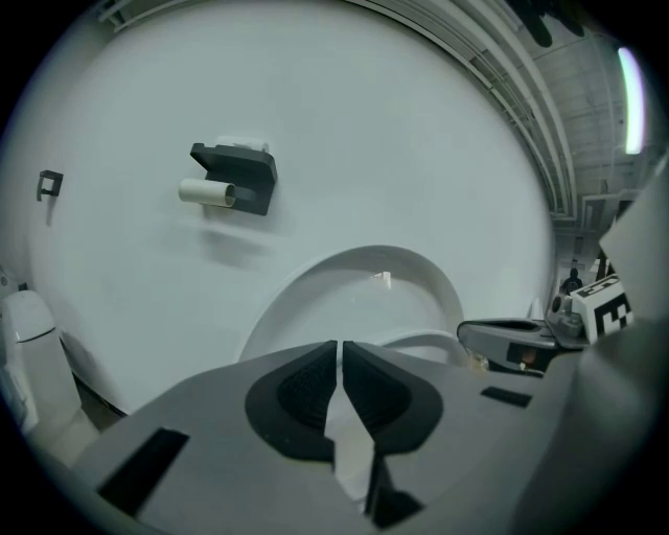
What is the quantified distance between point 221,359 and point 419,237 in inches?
25.18

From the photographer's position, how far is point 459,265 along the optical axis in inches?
19.41

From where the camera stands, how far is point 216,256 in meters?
0.30

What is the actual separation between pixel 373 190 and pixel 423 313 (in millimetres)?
314

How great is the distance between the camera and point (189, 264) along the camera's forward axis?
28.3 centimetres

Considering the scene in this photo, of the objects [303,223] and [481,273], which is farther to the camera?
[481,273]

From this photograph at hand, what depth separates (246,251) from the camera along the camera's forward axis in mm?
316

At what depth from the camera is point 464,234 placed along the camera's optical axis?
48.8cm

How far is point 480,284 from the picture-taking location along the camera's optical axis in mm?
550

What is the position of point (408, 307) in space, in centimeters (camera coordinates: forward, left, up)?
(21.2, -10.3, -5.9)

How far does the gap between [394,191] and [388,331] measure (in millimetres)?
363

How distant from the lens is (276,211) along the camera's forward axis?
0.32 metres

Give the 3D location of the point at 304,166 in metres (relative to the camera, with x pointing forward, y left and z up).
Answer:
(0.327, 0.075, 0.233)

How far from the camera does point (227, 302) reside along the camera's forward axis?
313 mm

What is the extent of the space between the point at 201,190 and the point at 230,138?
13.3 cm

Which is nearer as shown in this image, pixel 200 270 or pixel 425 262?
pixel 425 262

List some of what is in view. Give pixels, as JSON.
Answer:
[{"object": "thin slit", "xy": [340, 350]}, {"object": "smaller arch", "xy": [423, 343]}]

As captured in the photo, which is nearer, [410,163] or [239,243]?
[239,243]
